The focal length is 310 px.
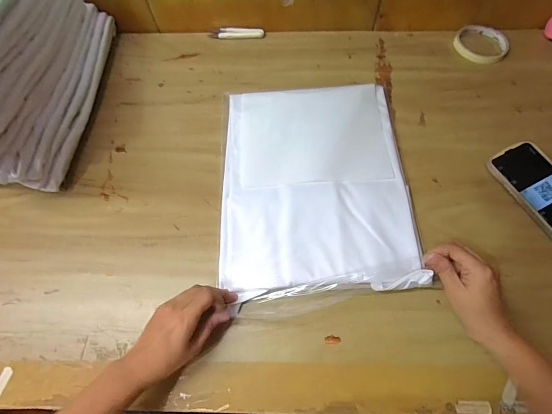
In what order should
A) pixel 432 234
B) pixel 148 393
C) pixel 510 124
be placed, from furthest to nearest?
pixel 510 124 → pixel 432 234 → pixel 148 393

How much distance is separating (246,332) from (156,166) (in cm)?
28.2

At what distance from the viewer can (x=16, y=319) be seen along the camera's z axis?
1.320 feet

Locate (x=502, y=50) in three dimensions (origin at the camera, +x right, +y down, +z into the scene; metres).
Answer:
(0.397, -0.275, 0.532)

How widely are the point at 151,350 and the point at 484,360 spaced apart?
0.369 metres

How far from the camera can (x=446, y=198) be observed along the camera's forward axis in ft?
1.429

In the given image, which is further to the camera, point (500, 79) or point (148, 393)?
point (500, 79)

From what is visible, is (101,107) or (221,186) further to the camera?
(101,107)

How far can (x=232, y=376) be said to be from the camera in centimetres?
36.2

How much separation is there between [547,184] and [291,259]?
374mm

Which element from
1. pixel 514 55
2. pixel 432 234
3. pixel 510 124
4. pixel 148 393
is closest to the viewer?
pixel 148 393

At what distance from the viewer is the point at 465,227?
1.359ft

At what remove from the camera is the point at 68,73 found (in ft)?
1.607

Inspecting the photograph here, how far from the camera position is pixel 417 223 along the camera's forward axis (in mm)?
426

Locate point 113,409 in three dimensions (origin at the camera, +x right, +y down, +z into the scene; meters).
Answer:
(-0.153, 0.192, 0.300)

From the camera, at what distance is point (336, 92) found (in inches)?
19.54

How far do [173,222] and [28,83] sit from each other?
261 millimetres

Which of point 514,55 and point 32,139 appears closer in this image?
point 32,139

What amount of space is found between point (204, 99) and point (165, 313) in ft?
1.175

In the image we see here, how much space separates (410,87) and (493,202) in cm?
23.1

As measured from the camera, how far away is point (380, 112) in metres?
0.484

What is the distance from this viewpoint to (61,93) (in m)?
0.475

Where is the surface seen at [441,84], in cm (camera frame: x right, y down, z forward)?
(28.1, -20.9, 51.9)
